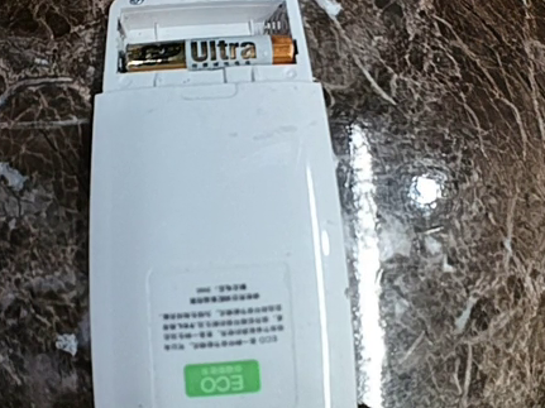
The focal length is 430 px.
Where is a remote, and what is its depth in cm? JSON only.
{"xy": [206, 250], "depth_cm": 8.8}
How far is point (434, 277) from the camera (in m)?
0.107
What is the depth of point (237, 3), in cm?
10.9
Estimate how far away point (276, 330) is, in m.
0.083
